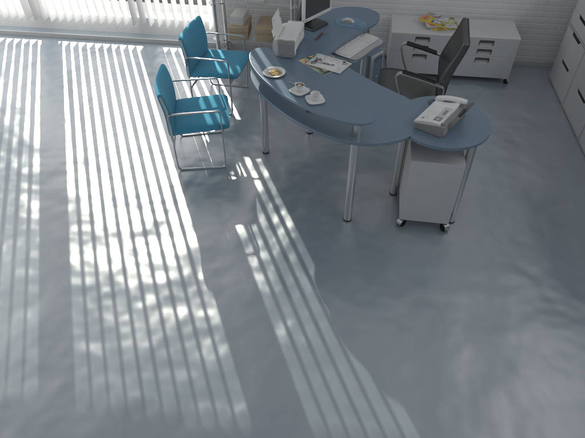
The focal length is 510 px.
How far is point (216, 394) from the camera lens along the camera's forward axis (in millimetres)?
2795

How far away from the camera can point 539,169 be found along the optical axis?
421 centimetres

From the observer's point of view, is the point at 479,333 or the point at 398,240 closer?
the point at 479,333

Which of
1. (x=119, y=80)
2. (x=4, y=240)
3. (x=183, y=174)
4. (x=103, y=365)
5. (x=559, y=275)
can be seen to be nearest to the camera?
(x=103, y=365)

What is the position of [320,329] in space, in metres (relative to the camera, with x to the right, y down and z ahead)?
(0.17, 0.68, 3.09)

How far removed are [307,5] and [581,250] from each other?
2.83 metres

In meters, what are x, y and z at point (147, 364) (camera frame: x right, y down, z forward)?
(-0.84, 0.84, 2.93)

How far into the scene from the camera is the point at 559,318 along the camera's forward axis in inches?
124

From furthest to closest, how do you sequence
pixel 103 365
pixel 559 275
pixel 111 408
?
pixel 559 275 → pixel 103 365 → pixel 111 408

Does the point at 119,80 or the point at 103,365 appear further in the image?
the point at 119,80

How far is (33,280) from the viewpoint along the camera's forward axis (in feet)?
11.1

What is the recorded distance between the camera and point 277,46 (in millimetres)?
3973

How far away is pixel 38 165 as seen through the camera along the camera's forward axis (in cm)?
426

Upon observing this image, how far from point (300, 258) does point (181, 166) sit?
1.42 metres

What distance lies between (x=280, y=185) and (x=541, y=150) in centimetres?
231

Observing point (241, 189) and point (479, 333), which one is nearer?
point (479, 333)

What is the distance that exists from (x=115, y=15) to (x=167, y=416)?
4.80 m

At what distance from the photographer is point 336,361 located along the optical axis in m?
2.94

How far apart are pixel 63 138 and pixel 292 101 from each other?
2.39 m

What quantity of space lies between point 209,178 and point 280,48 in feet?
3.86

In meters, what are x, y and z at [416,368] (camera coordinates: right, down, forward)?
(0.71, 0.86, 2.91)

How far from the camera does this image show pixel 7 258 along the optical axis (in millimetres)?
3516

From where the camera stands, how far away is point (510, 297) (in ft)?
10.7
